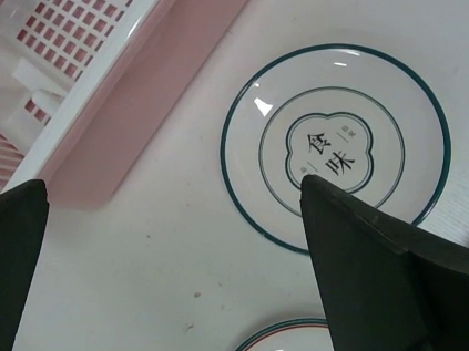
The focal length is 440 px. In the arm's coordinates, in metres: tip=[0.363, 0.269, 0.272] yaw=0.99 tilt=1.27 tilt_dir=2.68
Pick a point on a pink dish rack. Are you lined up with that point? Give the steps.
Pink dish rack: at (37, 60)
Going straight down, the gripper lands at: (289, 253)
Error right in the picture ~ -0.265 m
Error up in the picture ~ 0.225 m
Picture right, in the arm's axes = (cos(yaw), sin(yaw)) = (cos(0.99), sin(0.99)) = (0.549, 0.836)
Picture up, in the arm's axes = (-sin(yaw), cos(yaw)) = (-0.836, 0.549)
Move = error right * picture right + error up * picture up = -0.265 * (0.549, 0.836) + 0.225 * (-0.836, 0.549) = (-0.334, -0.098) m
New position = tip + move = (0.363, 0.269) + (-0.334, -0.098) = (0.029, 0.171) m
Distance to move = sqrt((-0.334)**2 + (-0.098)**2) = 0.348 m
Lined up (within 0.02 m)? 0.348 >= 0.02, so no
